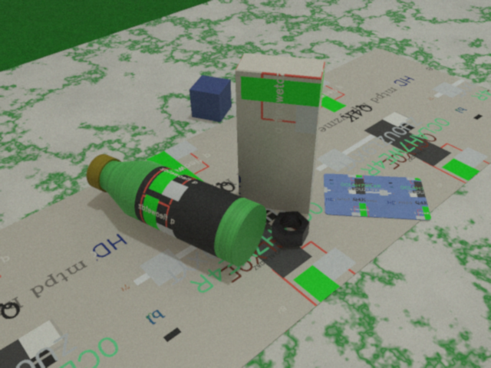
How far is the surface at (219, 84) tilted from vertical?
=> Approx. 90 degrees
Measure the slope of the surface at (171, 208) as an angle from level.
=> Approx. 51 degrees
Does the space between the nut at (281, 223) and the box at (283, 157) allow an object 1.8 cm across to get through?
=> No
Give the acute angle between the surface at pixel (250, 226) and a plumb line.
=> Approx. 0 degrees
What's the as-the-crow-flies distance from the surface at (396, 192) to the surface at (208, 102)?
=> Approx. 20.8 cm
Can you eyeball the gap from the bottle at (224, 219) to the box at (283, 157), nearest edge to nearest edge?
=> Approx. 2.2 cm
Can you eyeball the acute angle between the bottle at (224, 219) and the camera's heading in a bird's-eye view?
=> Approx. 58 degrees
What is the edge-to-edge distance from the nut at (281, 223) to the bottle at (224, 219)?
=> Approx. 0.6 cm
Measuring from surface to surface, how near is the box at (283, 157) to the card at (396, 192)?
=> Approx. 1.0 cm
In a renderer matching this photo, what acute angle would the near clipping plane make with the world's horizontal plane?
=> Approx. 50 degrees
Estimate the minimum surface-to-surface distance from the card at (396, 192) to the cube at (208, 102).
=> Approx. 13.3 cm
